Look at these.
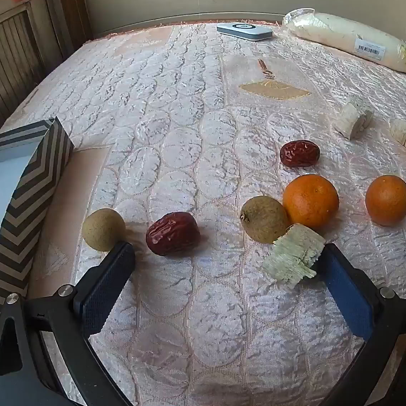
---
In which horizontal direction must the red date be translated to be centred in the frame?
left
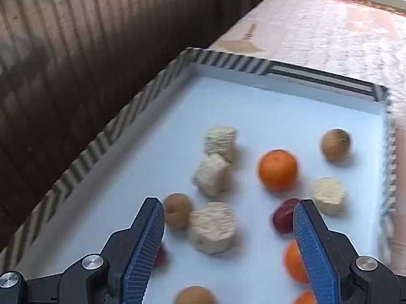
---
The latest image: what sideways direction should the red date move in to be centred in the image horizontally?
left
